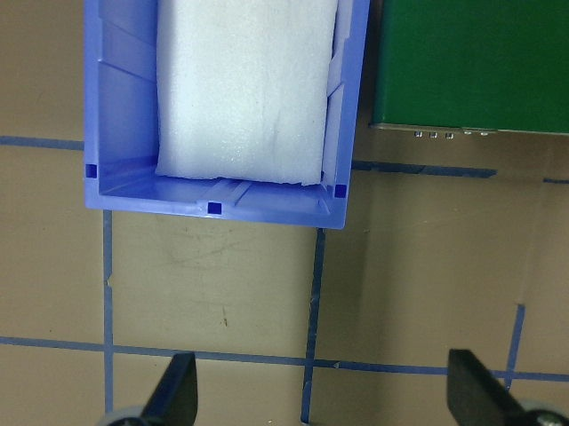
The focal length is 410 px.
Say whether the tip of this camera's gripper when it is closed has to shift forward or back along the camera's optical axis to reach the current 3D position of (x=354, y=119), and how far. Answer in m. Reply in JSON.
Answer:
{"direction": "forward", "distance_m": 0.153}

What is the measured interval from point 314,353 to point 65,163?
1.157 feet

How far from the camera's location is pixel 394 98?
365 millimetres

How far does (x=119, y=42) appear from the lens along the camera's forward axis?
12.89 inches

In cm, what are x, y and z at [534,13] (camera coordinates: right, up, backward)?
(21.1, 17.0, -34.9)

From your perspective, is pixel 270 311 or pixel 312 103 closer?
pixel 312 103

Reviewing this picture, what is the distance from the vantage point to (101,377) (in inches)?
19.51

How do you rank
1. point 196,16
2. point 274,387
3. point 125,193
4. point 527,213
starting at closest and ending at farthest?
point 125,193 < point 196,16 < point 527,213 < point 274,387

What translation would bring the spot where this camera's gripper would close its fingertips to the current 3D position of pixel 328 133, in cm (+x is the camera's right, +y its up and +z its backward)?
(2.6, 13.3, -22.8)

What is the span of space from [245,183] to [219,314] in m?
0.16

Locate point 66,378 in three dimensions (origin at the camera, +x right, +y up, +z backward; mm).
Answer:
(-269, -202, -496)

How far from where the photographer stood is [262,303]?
0.47 metres

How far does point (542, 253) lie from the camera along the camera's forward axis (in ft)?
1.51

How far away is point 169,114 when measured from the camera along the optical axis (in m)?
0.40

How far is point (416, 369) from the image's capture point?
49.1cm

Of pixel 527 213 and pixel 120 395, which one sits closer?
pixel 527 213

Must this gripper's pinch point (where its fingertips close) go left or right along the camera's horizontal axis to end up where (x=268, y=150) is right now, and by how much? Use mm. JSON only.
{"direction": "left", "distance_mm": 32}

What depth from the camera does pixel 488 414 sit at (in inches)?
4.52

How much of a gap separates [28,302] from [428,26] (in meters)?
0.52

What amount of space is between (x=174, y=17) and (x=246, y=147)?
0.455ft

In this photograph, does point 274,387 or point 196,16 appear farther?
point 274,387

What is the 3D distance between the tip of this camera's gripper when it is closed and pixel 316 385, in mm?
368

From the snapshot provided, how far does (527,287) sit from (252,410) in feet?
1.16

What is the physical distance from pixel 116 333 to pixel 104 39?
332mm

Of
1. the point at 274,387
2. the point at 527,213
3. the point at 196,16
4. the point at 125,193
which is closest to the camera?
the point at 125,193

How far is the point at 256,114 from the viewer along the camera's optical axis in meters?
0.41

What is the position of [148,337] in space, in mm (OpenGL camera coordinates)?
(-164, -148, -484)
